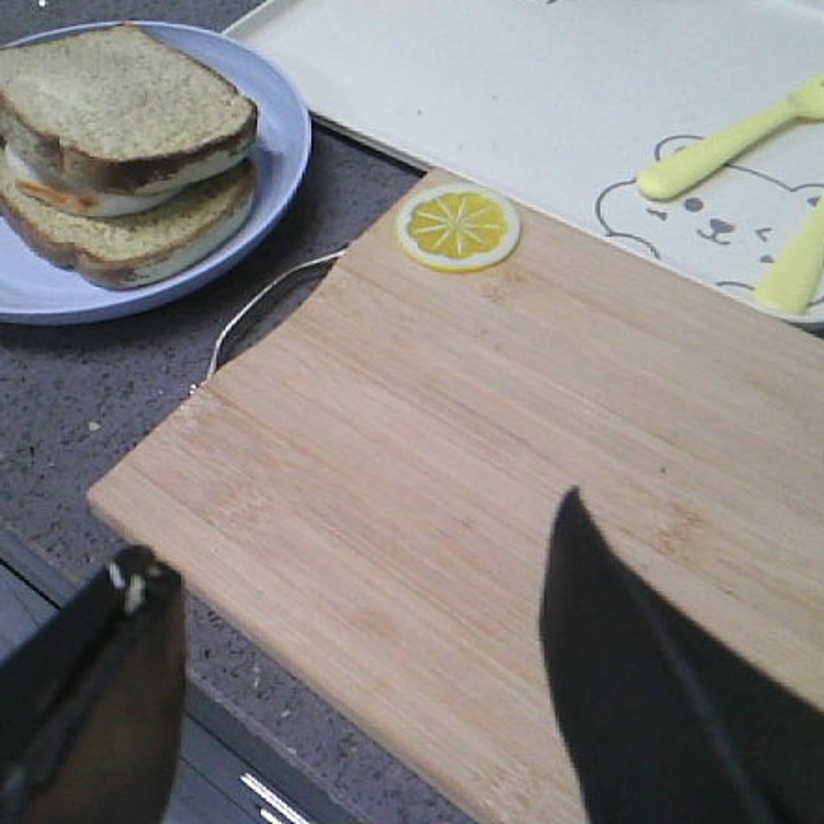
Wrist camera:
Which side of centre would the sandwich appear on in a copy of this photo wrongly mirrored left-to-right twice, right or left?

left

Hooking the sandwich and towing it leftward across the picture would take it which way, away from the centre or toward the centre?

away from the centre

